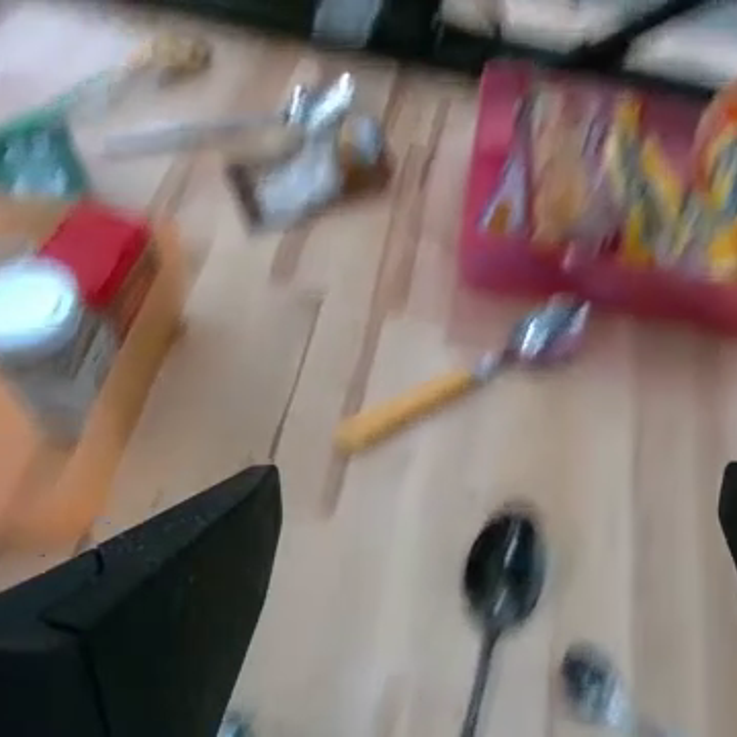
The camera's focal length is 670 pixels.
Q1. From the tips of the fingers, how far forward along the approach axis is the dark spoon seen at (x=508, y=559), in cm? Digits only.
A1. 20.8

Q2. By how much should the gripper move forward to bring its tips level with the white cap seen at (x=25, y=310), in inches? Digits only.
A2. 7.7

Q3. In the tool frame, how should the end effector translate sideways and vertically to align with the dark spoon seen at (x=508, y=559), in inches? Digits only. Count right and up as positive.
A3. [1.0, -6.4]

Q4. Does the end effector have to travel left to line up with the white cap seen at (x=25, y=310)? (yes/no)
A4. yes

